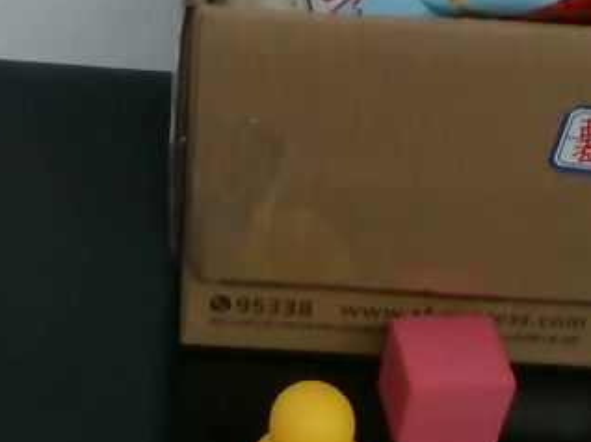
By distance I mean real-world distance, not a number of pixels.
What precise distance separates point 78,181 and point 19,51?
0.117 m

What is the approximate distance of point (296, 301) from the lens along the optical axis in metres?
0.425

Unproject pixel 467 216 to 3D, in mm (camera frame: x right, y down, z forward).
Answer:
(60, -1, 400)

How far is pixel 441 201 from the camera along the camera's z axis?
15.57 inches

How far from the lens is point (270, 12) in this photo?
0.353 metres

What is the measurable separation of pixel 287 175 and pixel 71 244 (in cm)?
14.1

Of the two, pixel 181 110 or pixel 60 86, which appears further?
pixel 60 86

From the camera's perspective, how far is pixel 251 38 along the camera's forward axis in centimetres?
35.3

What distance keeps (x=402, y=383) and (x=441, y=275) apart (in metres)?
0.042

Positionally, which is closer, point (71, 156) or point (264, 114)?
point (264, 114)

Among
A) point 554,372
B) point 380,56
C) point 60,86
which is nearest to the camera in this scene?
point 380,56

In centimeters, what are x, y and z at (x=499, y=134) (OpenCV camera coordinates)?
(6.7, -2.8, 38.1)

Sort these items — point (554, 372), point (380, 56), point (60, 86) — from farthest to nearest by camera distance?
point (60, 86)
point (554, 372)
point (380, 56)

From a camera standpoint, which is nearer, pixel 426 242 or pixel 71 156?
pixel 426 242

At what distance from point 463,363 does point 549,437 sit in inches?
1.99

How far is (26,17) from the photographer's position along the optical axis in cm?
59.3

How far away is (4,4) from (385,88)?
29.5 cm

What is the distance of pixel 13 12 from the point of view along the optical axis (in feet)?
1.939

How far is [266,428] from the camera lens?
41.2 cm

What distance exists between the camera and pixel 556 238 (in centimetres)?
40.9

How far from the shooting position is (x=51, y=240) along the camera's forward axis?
1.599ft

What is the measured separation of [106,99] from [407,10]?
0.259m

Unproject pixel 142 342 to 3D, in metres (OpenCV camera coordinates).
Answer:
(-0.061, 0.048, 0.440)
